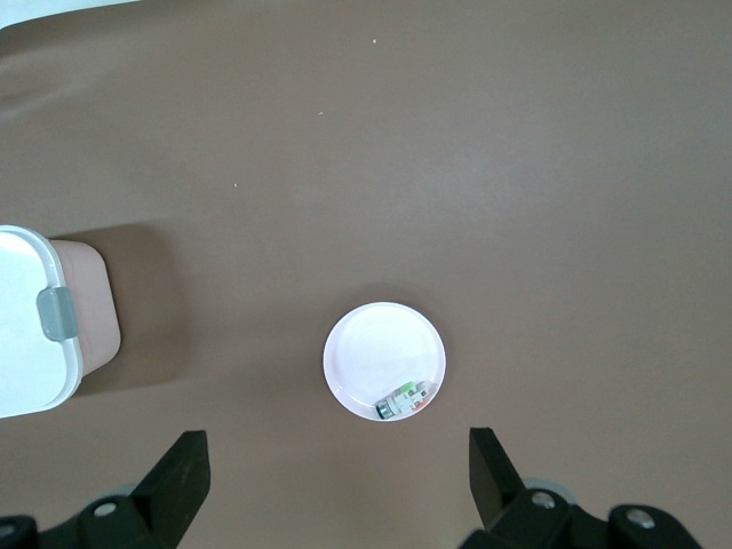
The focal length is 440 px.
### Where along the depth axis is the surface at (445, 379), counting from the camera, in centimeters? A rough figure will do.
68 centimeters

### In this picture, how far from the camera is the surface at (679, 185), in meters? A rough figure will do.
0.63 meters

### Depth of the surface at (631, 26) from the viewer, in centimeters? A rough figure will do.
62 centimeters

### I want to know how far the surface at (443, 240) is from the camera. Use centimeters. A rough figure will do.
66 centimeters

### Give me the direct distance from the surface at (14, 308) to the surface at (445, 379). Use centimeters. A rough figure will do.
58 centimeters

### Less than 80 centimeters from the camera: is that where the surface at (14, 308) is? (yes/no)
yes

